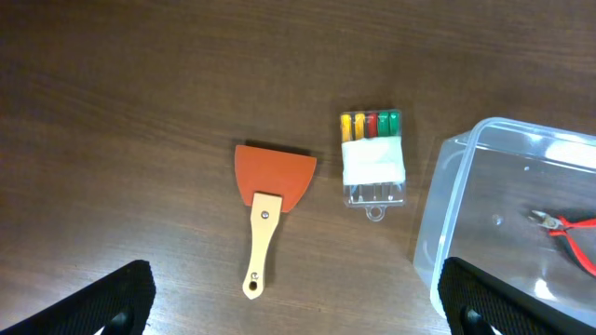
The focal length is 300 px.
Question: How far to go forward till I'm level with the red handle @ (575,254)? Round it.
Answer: 0.20 m.

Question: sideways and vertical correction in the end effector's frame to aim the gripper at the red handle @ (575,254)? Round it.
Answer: Right 0.32 m, down 0.17 m.

